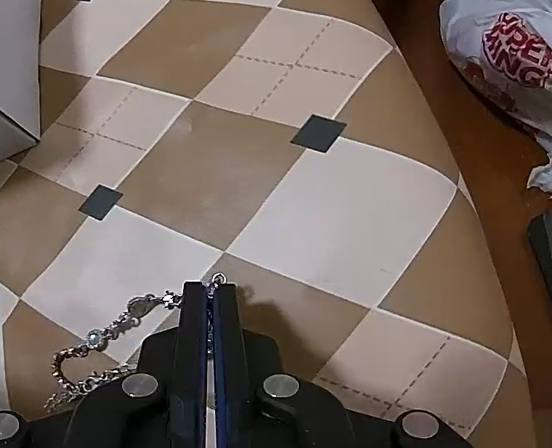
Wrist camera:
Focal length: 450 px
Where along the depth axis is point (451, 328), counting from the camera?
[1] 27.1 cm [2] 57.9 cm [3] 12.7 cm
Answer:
[3] 12.7 cm
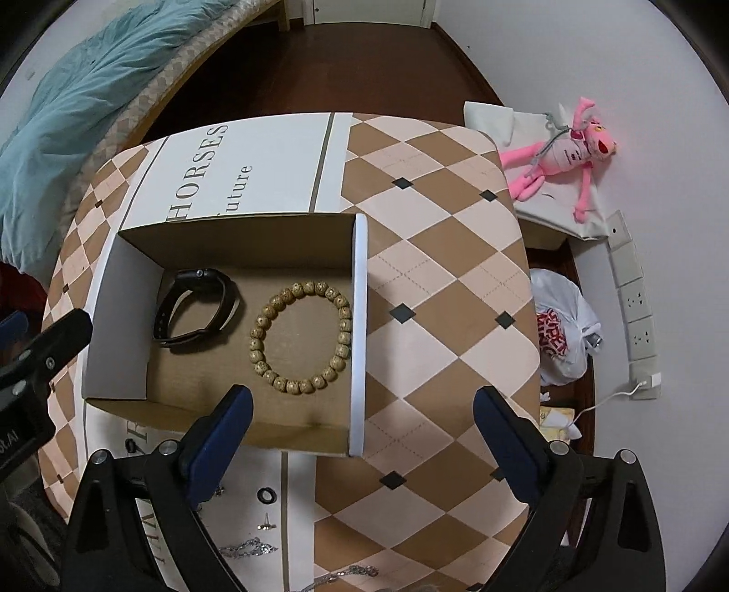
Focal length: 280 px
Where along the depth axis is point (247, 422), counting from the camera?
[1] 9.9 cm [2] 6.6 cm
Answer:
[1] 9.9 cm
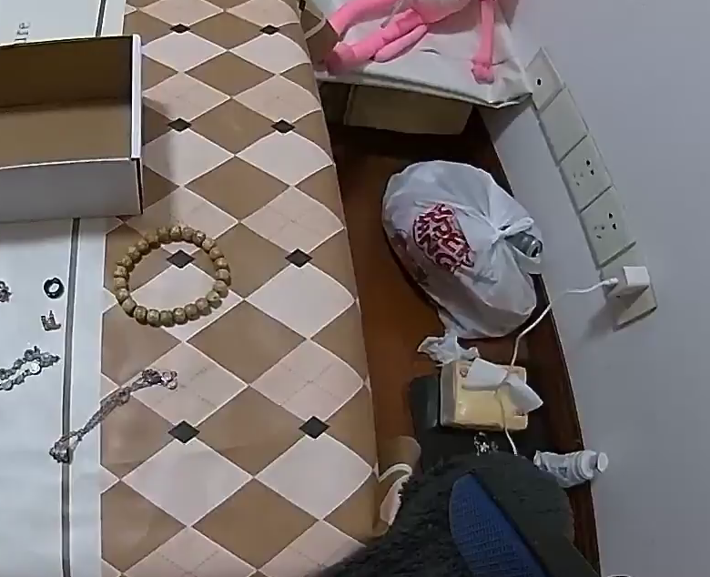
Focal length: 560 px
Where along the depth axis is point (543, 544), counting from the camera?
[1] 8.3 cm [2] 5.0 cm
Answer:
[1] 8.3 cm
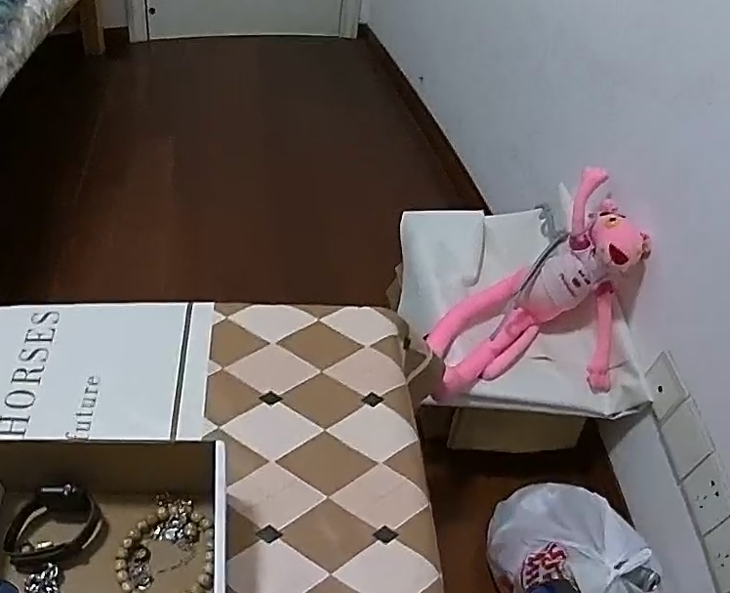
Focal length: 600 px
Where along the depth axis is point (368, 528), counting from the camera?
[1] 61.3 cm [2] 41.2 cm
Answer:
[2] 41.2 cm
